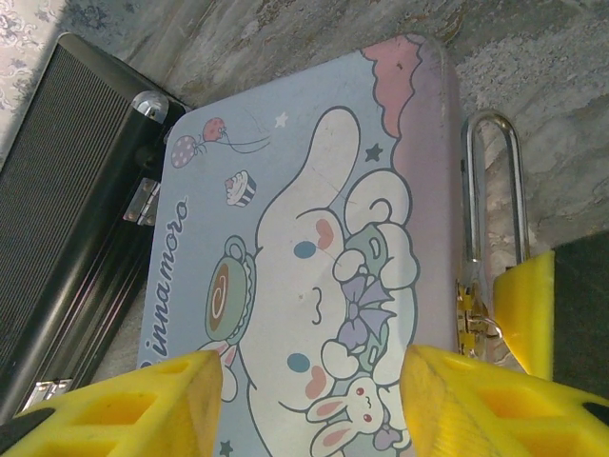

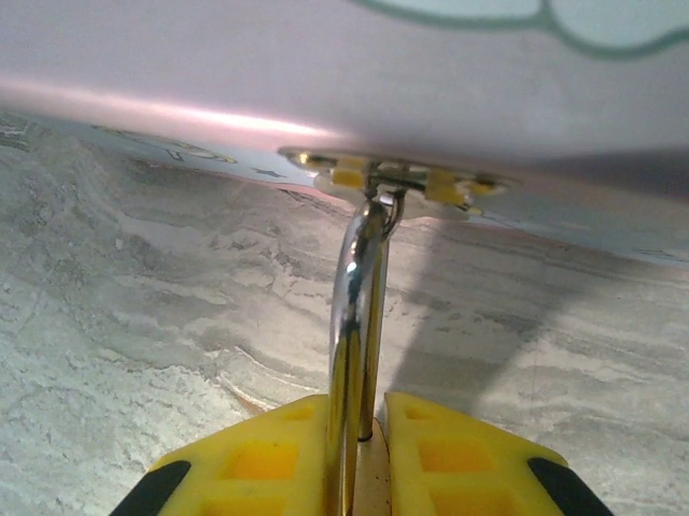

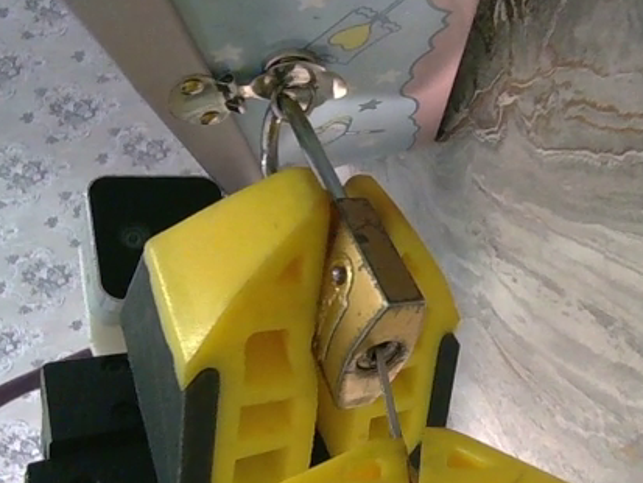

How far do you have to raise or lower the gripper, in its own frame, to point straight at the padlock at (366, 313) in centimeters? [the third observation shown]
up by 2.1cm
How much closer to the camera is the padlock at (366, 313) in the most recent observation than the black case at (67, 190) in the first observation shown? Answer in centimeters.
16.1cm
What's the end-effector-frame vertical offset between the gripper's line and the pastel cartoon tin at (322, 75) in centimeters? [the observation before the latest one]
up by 6.9cm
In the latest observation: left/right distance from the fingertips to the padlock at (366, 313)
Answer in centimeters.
left by 0.7cm
